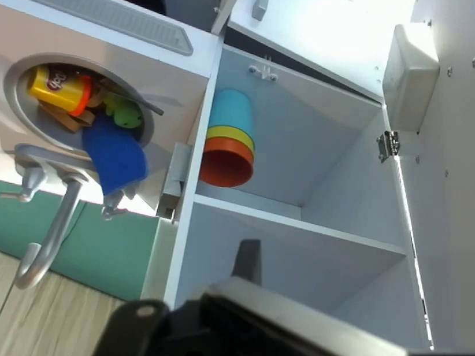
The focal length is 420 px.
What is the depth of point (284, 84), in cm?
58.0
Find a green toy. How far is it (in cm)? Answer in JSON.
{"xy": [123, 110], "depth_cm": 50.8}
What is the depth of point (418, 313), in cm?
42.5
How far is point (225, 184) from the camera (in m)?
0.569
